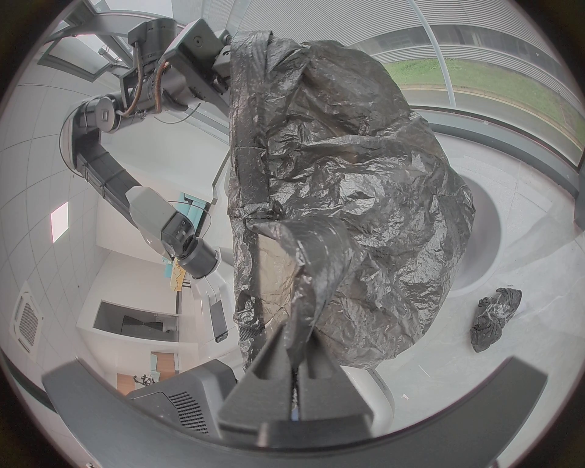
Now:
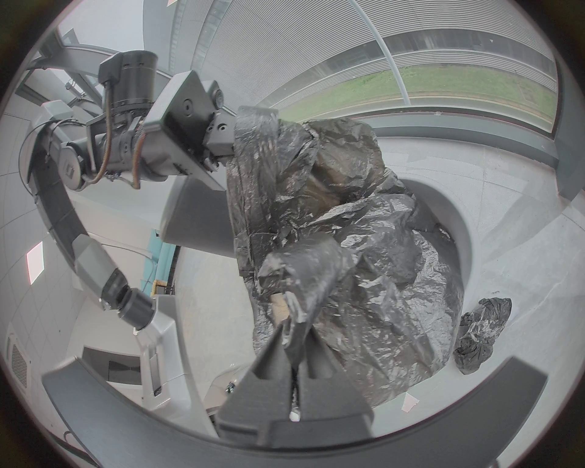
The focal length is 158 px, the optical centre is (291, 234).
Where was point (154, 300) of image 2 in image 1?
[216, 251]
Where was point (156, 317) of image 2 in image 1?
[219, 267]
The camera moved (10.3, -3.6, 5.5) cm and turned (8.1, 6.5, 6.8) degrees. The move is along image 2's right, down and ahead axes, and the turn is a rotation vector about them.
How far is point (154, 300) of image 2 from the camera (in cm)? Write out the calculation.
In image 1: (216, 251)
Lens distortion: too large to triangulate
Estimated depth ≈ 28.9 cm
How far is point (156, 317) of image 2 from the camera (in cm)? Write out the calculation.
In image 1: (219, 267)
Lens distortion: too large to triangulate
Estimated depth ≈ 25.8 cm
